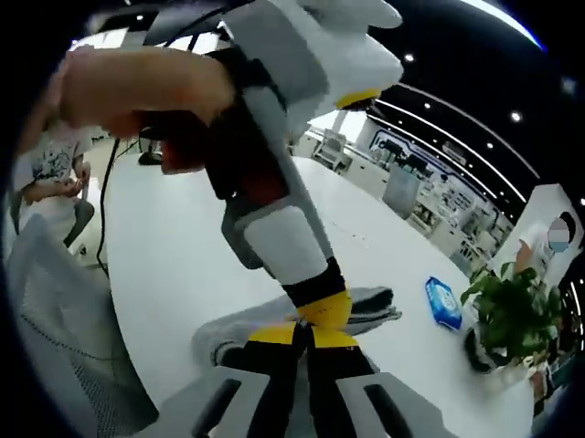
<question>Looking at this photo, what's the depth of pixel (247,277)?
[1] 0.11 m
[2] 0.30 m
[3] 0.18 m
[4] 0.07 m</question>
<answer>2</answer>
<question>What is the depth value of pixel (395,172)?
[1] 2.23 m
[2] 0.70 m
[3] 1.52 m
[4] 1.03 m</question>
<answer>3</answer>
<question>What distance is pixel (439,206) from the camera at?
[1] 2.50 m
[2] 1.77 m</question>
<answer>1</answer>
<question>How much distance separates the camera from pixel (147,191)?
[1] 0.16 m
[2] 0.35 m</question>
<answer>2</answer>
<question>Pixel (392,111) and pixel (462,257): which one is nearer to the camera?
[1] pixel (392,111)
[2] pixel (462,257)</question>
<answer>2</answer>
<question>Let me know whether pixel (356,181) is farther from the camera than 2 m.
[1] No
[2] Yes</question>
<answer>2</answer>
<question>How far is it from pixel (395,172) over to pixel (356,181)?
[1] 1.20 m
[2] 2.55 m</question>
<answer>1</answer>
